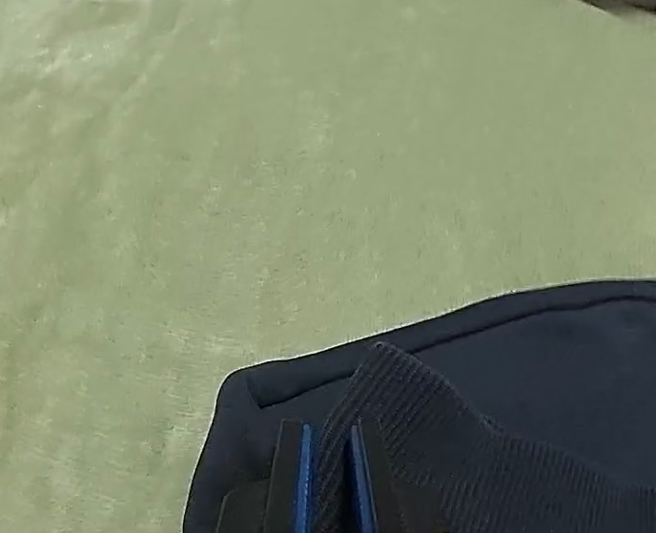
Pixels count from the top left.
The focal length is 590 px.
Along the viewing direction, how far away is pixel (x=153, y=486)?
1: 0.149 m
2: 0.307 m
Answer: 1
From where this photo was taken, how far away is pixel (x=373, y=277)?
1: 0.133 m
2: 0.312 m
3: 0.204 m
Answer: 3
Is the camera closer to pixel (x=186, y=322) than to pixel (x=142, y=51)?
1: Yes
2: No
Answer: 1
